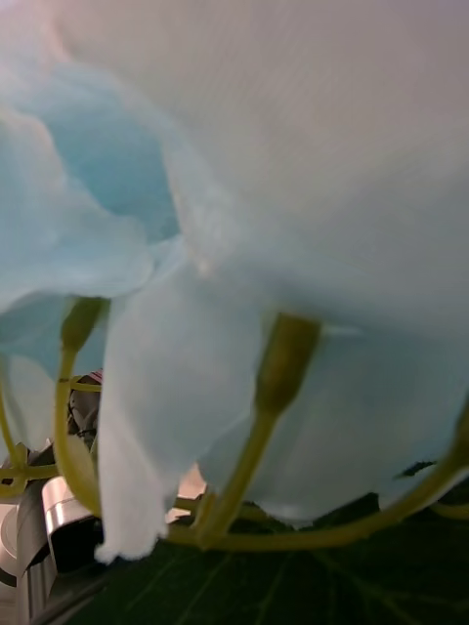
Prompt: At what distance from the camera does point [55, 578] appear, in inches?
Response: About 7 in.

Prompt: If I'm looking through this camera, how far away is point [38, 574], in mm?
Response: About 184 mm.

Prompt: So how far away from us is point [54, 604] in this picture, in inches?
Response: About 6 in.

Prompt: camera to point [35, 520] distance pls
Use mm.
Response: About 216 mm.

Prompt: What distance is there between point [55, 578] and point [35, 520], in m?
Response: About 0.05 m.

